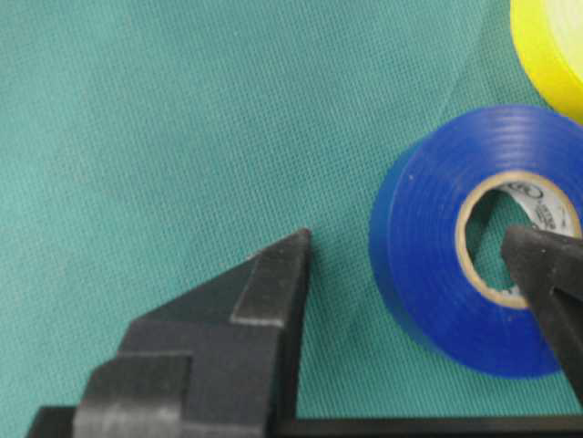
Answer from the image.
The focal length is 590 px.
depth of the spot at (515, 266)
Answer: Roughly 17.2 cm.
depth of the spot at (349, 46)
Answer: Roughly 18.4 cm.
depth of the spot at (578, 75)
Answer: Roughly 17.0 cm.
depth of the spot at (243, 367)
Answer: Roughly 8.4 cm.
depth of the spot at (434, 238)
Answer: Roughly 16.4 cm.
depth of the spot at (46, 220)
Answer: Roughly 16.8 cm.
